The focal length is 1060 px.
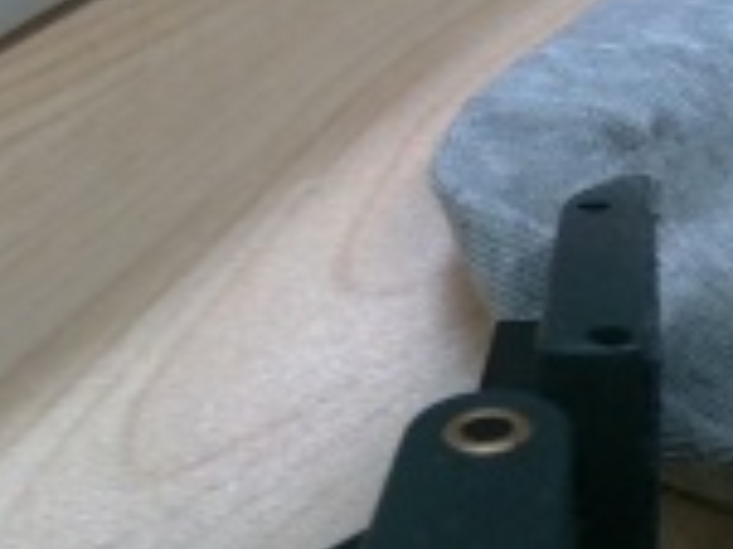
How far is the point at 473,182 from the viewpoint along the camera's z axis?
10.6 centimetres

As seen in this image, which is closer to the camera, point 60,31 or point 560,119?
point 560,119

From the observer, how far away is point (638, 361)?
0.064 m

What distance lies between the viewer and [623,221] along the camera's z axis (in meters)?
0.082

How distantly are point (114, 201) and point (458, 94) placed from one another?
0.044 meters

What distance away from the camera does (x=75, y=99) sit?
0.146 m

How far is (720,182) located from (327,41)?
0.061 meters

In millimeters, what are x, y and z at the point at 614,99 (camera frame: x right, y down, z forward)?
(26, -18, 107)

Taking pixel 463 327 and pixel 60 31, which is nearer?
pixel 463 327

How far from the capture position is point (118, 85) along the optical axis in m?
0.146

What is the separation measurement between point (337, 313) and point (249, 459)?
1.9cm

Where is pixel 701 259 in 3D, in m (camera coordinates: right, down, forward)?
(0.034, -0.001, 0.105)

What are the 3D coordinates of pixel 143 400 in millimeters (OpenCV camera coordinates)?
(-23, 13, 122)

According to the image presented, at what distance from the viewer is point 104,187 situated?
13.8cm

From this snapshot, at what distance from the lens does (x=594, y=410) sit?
6.5cm

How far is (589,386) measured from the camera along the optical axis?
0.065 m

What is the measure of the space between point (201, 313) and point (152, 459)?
17mm

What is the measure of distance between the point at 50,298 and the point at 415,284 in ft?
0.132

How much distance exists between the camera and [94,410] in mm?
122
